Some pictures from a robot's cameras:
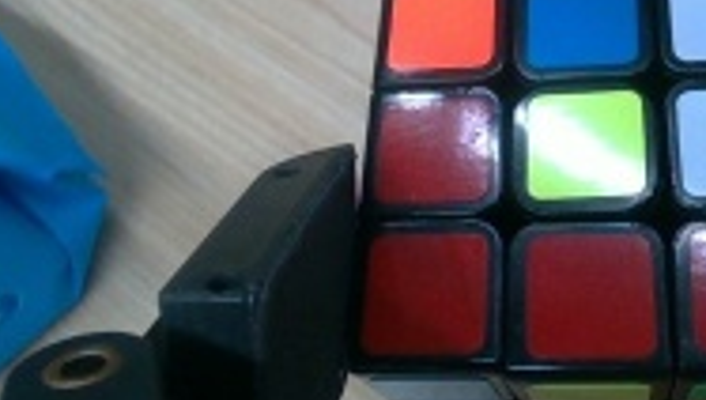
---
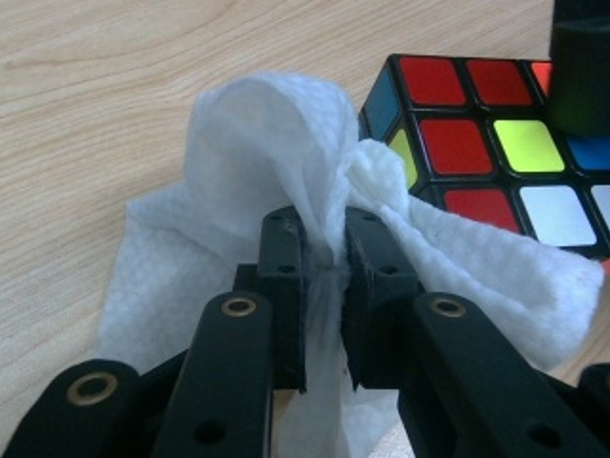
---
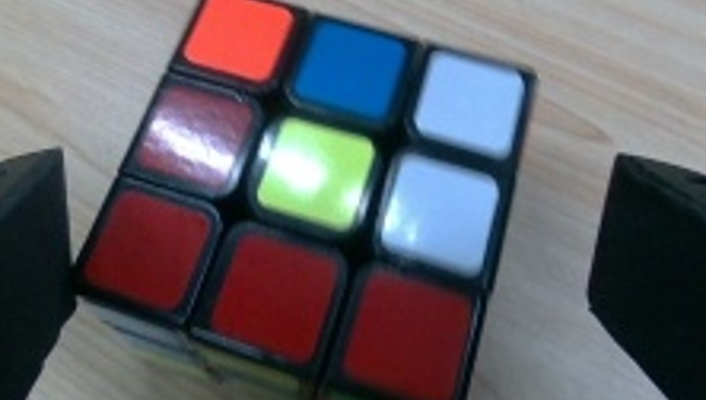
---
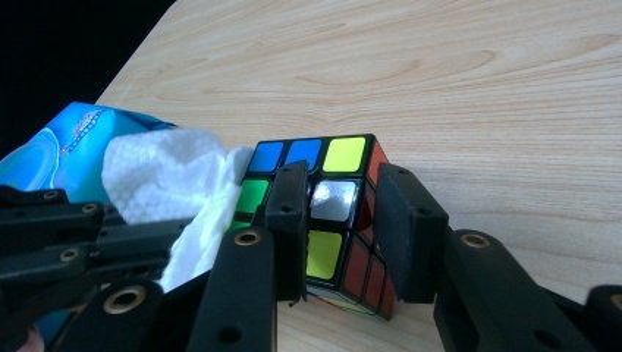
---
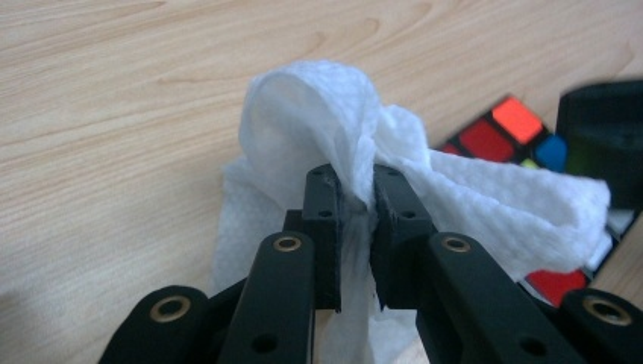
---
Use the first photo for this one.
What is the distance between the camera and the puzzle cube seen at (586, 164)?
approximately 0.086 metres
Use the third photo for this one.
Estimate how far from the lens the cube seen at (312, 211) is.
approximately 0.111 metres
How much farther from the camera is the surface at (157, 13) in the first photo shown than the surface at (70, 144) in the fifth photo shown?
0.063 metres
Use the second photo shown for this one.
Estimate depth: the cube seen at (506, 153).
approximately 0.121 metres
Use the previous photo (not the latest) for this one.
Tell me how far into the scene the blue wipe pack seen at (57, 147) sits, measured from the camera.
approximately 0.237 metres
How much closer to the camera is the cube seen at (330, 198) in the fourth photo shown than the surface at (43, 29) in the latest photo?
0.074 metres
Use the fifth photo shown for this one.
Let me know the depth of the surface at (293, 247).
approximately 0.064 metres
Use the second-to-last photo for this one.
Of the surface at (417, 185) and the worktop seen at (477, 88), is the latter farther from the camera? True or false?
true
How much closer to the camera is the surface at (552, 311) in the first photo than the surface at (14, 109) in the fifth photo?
0.063 metres
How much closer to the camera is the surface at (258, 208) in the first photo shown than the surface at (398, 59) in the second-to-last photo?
0.128 metres
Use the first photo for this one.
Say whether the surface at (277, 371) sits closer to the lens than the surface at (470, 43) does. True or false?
true
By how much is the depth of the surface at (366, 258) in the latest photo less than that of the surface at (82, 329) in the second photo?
0.029 metres
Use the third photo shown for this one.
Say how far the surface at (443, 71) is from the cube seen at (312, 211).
approximately 0.033 metres
